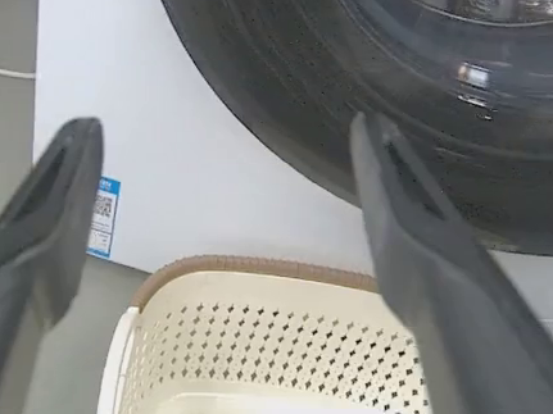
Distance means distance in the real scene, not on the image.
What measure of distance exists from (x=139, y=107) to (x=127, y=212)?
0.406 feet

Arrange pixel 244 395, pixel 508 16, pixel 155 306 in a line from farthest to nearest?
pixel 244 395
pixel 155 306
pixel 508 16

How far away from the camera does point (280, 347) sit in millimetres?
574

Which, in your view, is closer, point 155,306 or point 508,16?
point 508,16

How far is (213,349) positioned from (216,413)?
0.06 meters

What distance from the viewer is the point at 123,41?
44.0cm

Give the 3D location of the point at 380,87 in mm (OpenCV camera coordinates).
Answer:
(67, -77, 409)

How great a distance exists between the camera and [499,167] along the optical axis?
1.380 feet

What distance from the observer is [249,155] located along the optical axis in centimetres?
49.8

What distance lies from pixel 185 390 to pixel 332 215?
20.5 centimetres

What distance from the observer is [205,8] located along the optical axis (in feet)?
1.24

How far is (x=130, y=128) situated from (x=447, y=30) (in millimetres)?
254

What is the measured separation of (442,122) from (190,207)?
0.769 ft

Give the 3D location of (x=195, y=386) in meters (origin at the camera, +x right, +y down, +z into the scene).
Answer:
(-0.073, 0.156, 0.581)

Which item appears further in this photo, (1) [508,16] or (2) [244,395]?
(2) [244,395]

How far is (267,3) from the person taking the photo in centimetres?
37.5

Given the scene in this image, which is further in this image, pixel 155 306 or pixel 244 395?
pixel 244 395

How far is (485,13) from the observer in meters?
0.42

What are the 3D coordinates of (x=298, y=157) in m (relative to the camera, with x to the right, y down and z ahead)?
(0.014, -0.035, 0.441)

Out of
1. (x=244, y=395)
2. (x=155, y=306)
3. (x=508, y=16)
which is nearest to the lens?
(x=508, y=16)

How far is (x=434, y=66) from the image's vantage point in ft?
1.42

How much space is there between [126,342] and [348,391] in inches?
9.60

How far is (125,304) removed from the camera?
62.7cm
